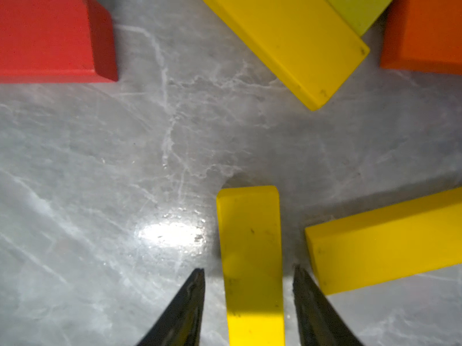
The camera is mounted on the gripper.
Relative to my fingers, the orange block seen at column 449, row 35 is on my right.
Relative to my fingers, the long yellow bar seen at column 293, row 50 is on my right.
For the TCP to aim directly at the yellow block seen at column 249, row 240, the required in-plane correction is four millimetres right and seventeen millimetres up.
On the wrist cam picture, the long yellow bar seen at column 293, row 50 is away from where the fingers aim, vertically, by ninety-three millimetres up.
